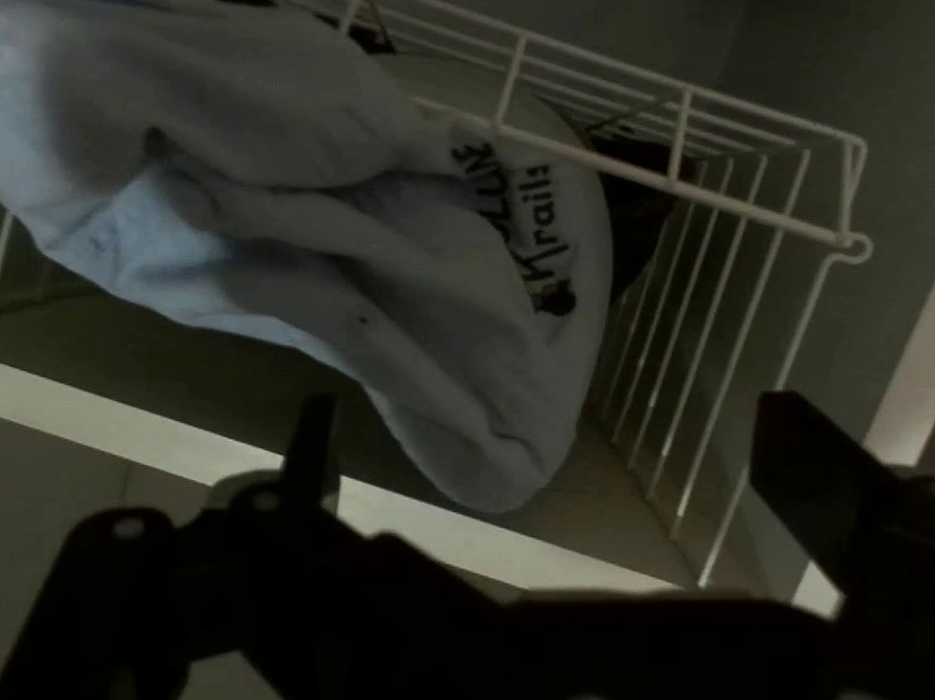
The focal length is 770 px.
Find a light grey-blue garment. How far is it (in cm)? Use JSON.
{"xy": [215, 164], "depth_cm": 18.8}
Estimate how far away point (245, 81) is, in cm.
18.0
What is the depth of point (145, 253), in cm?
22.0
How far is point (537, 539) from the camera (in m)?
0.264
